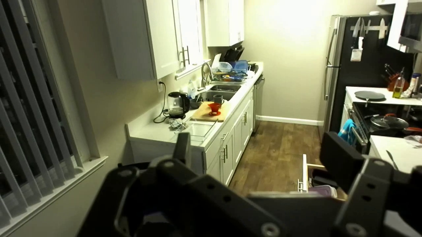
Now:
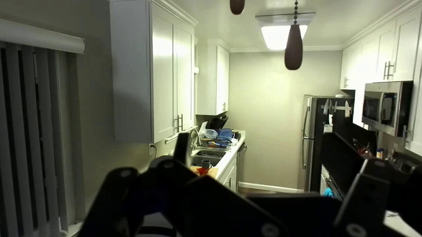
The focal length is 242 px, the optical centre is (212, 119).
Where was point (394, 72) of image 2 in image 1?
out of view
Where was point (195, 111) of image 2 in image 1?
[207, 42]
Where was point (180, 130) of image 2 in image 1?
[187, 64]
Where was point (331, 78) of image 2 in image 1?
out of view
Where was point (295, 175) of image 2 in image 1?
[315, 106]
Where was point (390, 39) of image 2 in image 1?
out of view
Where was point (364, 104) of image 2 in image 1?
[404, 21]
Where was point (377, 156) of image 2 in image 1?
[411, 83]
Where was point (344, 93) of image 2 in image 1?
[380, 9]
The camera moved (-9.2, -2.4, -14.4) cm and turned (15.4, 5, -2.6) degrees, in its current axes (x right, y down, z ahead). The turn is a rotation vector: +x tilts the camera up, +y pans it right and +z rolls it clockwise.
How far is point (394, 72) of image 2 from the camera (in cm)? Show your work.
In image 1: out of view, so can't triangulate
Estimated depth ≈ 198.4 cm
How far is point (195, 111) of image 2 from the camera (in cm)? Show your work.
In image 1: (207, 42)
Lens distortion: small
With the camera's turn undone = (207, 42) rotated by (-15.4, -5, 2.6) degrees = (188, 109)
Shift in x = 188 - 195 = -7 px, too small to triangulate
Estimated depth ≈ 370.1 cm
